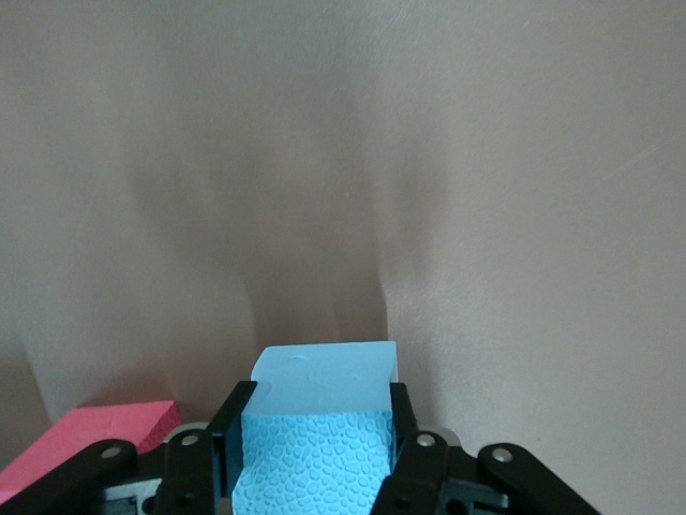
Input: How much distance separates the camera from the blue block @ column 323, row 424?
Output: Approx. 13.4 cm
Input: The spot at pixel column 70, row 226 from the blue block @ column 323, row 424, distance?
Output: Approx. 16.3 cm
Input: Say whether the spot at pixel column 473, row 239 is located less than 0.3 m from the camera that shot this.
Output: Yep
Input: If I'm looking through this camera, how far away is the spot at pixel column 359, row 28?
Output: Approx. 17.3 cm
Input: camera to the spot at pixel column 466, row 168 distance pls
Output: Approx. 18.5 cm
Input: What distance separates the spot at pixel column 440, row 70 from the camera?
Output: Approx. 17.5 cm
